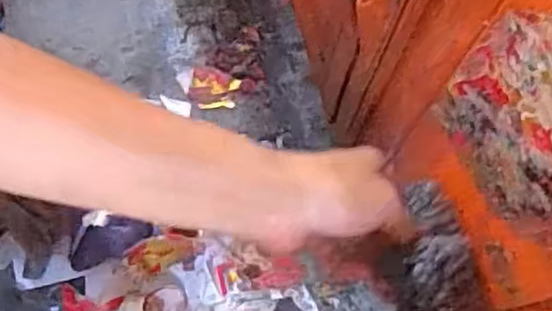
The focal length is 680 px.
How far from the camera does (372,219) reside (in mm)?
406

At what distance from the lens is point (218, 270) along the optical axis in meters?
0.801

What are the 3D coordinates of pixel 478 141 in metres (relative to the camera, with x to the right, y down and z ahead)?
(0.108, -0.008, 0.376)

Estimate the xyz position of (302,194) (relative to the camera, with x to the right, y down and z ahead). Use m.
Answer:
(0.014, 0.022, 0.391)

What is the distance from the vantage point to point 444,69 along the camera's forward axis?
39.1cm

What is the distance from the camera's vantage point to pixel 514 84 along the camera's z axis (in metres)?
0.322

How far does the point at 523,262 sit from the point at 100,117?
237mm

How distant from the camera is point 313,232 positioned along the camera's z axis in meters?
0.408

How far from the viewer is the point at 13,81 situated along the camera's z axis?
1.169 ft

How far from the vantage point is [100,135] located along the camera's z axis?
36.9 cm

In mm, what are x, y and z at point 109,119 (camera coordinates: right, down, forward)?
(-93, -20, 372)

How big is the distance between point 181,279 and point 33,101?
47.1cm

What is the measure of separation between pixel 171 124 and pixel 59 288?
483 mm

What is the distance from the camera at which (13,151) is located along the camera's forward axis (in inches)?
14.45

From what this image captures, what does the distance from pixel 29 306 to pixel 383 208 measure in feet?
1.746

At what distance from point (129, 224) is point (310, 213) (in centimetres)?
42.9

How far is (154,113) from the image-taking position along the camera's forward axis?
1.248 ft
